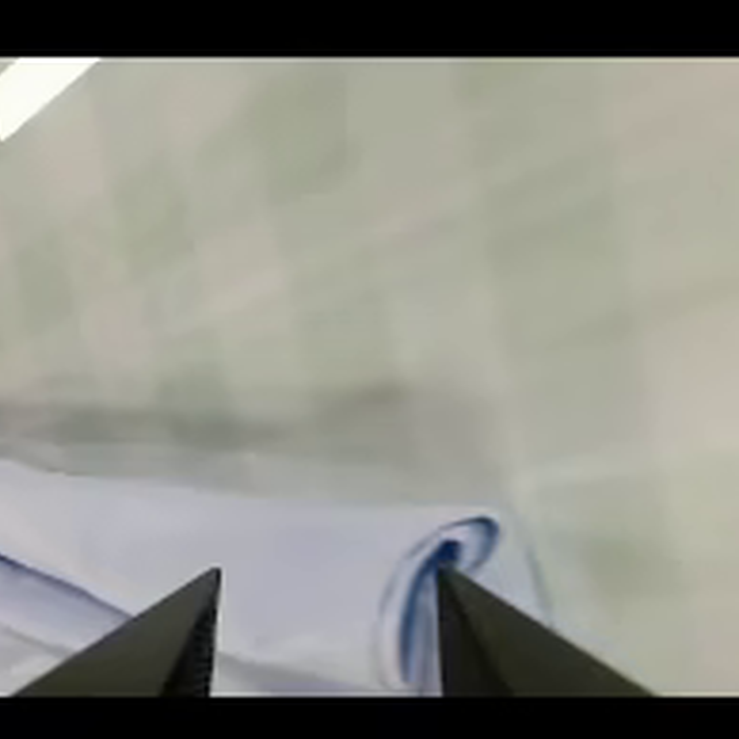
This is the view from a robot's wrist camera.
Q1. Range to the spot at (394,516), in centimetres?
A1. The camera is 31.6 cm from the spot at (394,516).

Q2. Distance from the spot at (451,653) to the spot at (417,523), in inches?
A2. Around 5.2 in, point to point.

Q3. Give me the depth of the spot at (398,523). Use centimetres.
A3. Maybe 31.5 cm.

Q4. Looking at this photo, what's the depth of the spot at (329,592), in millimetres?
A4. 334 mm, roughly.

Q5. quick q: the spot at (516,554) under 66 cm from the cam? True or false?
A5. true

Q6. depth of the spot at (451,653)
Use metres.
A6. The camera is 0.179 m from the spot at (451,653).

